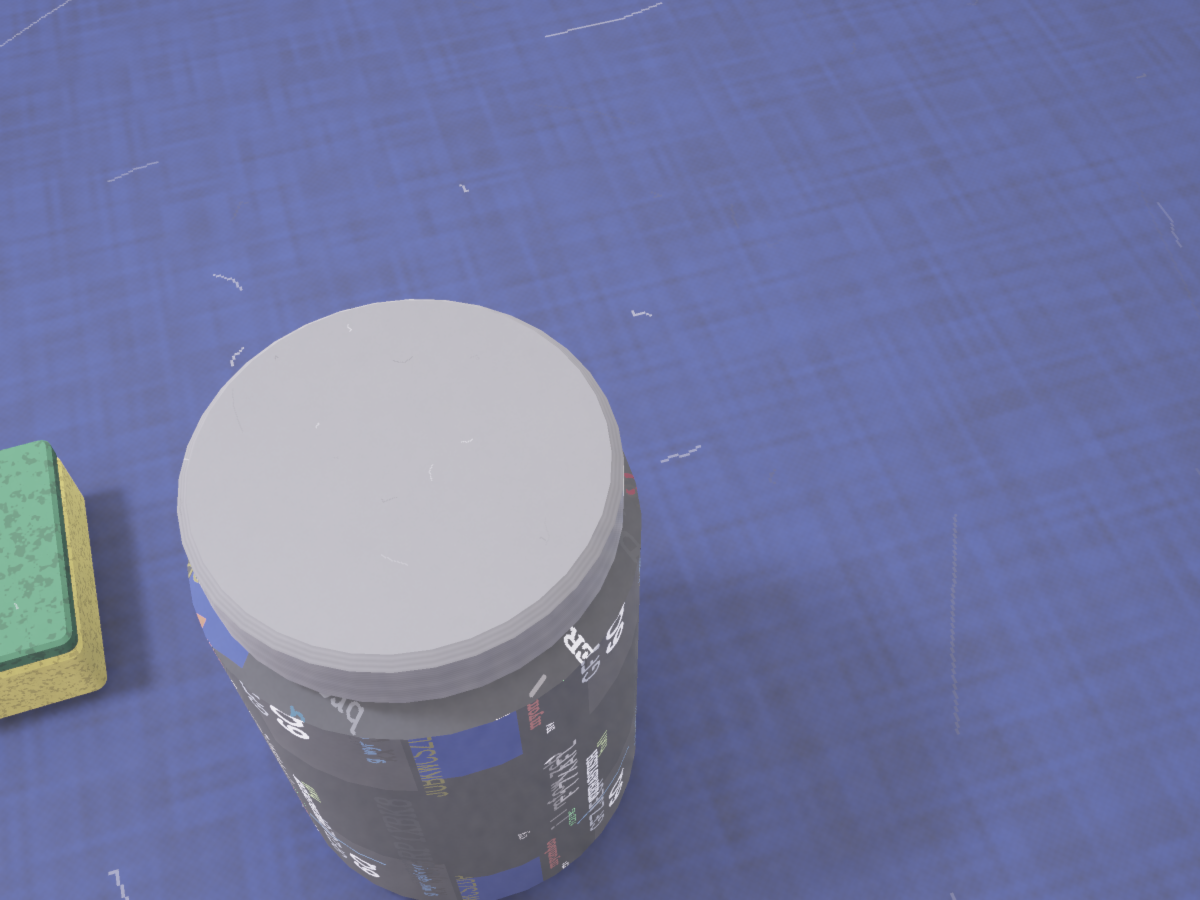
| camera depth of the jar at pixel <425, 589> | 20 cm |
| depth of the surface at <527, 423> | 22 cm |
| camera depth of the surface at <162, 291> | 39 cm |
